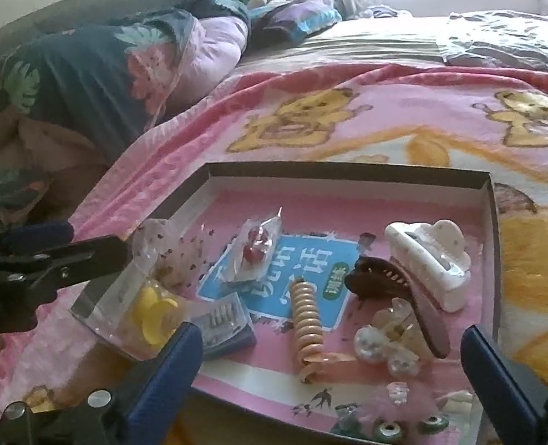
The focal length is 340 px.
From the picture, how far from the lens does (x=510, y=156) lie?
11.93 inches

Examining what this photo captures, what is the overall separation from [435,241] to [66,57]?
0.607m

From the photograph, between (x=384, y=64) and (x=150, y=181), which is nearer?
(x=150, y=181)

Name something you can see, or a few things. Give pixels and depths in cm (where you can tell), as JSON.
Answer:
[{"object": "orange spiral tie", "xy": [305, 324]}, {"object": "yellow hair tie", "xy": [156, 315]}, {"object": "shallow box", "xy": [494, 227], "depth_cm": 20.1}, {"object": "red-bead packet", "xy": [255, 252], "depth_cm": 26.5}]

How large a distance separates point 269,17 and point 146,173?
0.971 meters

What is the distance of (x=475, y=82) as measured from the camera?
1.538 ft

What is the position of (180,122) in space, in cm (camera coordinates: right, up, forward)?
(-18.3, 18.9, 61.9)

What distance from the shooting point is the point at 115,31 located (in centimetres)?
53.5

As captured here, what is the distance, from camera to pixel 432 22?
1.100 m

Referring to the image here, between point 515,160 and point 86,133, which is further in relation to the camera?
point 86,133

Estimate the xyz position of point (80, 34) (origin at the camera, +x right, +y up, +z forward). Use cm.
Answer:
(-38.0, 34.8, 49.2)

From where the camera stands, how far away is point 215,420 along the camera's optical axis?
18.3 cm

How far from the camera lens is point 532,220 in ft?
0.749

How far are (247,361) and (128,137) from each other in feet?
1.569

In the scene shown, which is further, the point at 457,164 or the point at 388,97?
the point at 388,97

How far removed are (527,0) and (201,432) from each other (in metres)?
2.968

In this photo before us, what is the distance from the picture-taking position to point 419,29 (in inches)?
39.53

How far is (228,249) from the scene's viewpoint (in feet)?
1.005
